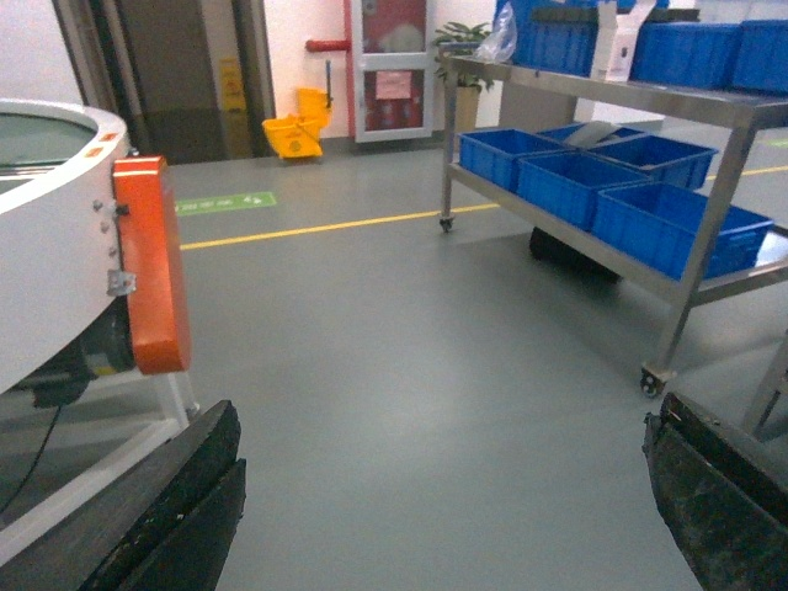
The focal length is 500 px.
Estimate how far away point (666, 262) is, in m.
1.53
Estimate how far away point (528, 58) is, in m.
2.08
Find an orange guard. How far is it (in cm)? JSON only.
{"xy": [152, 264], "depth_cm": 99.2}
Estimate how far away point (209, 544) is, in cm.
9.7
